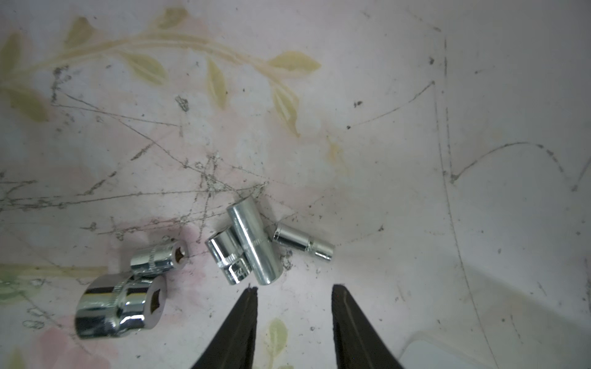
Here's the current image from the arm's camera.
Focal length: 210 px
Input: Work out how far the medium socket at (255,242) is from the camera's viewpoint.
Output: 11.8 centimetres
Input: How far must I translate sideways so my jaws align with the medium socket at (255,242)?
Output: Left by 2.2 centimetres
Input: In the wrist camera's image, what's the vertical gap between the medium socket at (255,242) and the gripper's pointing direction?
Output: Up by 0.5 centimetres
